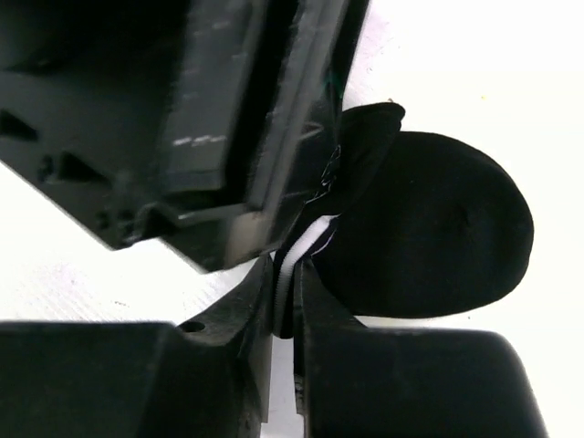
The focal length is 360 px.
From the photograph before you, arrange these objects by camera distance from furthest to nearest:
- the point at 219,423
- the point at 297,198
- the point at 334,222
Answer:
the point at 334,222 > the point at 297,198 > the point at 219,423

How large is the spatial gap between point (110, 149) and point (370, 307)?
12.5 centimetres

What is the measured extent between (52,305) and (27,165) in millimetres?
108

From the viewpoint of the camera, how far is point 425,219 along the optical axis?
0.496ft

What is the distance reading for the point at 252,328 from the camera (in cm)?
7.6

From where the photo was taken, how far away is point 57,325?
3.4cm

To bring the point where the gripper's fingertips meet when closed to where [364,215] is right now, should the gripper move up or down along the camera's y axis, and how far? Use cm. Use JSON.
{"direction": "up", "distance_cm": 1.9}

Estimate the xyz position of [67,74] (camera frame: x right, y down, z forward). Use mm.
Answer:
(-32, -20, 50)

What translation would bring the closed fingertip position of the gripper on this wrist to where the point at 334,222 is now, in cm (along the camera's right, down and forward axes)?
(2.0, -1.6, 0.0)

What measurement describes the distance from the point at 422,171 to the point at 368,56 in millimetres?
56

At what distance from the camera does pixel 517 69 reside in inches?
6.33

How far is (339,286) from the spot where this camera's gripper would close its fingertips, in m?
0.024

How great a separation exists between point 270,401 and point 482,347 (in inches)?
5.43

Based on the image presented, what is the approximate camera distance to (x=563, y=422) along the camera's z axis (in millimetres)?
156

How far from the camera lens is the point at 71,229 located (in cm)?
14.9

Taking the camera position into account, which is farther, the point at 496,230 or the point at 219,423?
the point at 496,230

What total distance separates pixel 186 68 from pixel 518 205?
6.12 inches

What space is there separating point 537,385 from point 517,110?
122mm

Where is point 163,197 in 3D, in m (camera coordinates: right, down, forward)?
(-0.018, -0.003, 0.047)

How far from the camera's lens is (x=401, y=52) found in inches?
6.24

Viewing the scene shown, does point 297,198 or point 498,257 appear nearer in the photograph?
point 297,198

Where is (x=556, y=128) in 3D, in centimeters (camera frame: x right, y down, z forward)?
(11.6, -4.0, 16.1)

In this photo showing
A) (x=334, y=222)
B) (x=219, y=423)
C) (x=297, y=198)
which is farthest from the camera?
(x=334, y=222)

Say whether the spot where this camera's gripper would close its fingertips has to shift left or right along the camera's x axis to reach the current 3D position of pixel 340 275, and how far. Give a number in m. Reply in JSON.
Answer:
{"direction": "right", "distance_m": 0.023}

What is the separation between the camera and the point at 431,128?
158mm

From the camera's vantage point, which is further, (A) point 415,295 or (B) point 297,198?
(A) point 415,295

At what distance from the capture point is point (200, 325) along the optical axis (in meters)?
0.076
